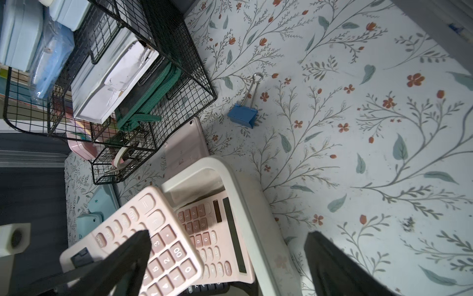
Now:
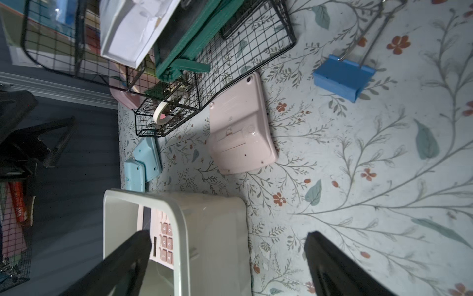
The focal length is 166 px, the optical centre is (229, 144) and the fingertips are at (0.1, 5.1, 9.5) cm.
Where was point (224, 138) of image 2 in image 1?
[177, 167]
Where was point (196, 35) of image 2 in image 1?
[149, 98]
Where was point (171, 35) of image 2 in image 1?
[129, 99]
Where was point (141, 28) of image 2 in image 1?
[108, 97]
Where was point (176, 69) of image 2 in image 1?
[135, 121]
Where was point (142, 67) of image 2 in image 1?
[107, 123]
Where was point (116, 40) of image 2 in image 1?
[87, 106]
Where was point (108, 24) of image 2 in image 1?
[83, 97]
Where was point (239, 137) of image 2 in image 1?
[189, 163]
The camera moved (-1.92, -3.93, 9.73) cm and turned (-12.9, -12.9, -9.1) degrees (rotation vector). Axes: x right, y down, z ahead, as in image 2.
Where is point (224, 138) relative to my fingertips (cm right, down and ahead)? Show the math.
Same point in image 1: (177, 167)
Lens distortion: small, but non-square pixels can throw off triangulation
Depth ≈ 28.1 cm
Right of the camera = (x − centre x) × depth ÷ focal length = (224 − 229) × 28.1 ÷ 166 = -0.8 cm
Down from the camera = (y − centre y) × depth ÷ focal length = (138 − 144) × 28.1 ÷ 166 = -1.0 cm
From the fingertips = (right, down, depth) − fingertips = (-0.8, -1.0, 28.1) − (0.1, 5.1, 9.5) = (-0.9, -6.1, 18.6) cm
Between the fingers? no
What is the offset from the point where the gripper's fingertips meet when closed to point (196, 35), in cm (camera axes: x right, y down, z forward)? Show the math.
Same point in image 1: (149, 98)
Lens distortion: small, but non-square pixels can throw off triangulation
Depth ≈ 20.6 cm
Right of the camera ≈ -4.1 cm
Down from the camera ≈ -12.7 cm
From the fingertips = (right, down, depth) − fingertips = (-4.1, -12.7, 20.6) − (0.1, 5.1, 9.5) = (-4.2, -17.8, 11.1) cm
Between the fingers? no
